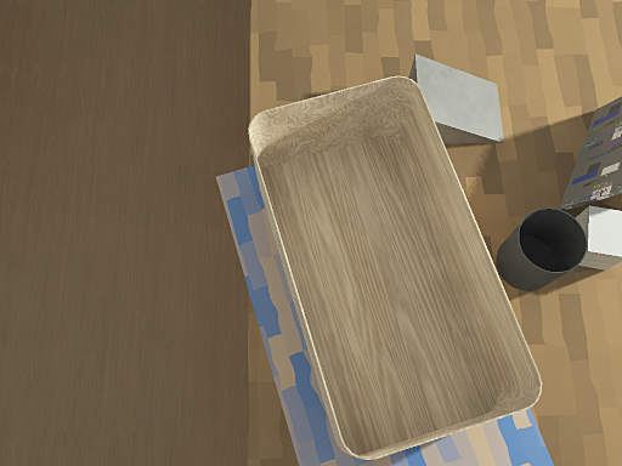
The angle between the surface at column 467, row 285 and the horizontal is 90°.
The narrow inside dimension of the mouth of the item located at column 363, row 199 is 0.21 metres.
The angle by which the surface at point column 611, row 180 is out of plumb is 18°.
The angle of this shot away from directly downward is 19°.
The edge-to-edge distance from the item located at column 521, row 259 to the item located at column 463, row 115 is 0.14 metres.
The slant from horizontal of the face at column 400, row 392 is 0°.
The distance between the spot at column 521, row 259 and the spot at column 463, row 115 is 0.23 metres.
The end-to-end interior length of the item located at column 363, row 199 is 0.40 metres.
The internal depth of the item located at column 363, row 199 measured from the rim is 0.15 metres.
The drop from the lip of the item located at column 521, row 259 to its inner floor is 0.09 metres.
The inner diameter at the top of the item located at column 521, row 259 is 0.08 metres.
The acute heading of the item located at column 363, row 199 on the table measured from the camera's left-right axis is 73°.
